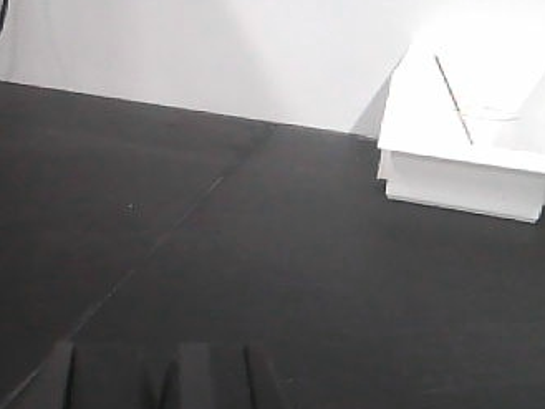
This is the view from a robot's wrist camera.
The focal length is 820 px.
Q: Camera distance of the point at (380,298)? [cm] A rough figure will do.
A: Maybe 59 cm.
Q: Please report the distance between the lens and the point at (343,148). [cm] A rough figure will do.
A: Somewhere near 92 cm.
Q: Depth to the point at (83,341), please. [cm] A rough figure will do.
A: Roughly 51 cm from the viewpoint.
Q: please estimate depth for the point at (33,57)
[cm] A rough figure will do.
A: That's 102 cm.
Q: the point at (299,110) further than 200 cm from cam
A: No
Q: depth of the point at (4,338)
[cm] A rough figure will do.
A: I'd estimate 49 cm.
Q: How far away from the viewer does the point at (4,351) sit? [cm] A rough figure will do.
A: Estimated at 48 cm.
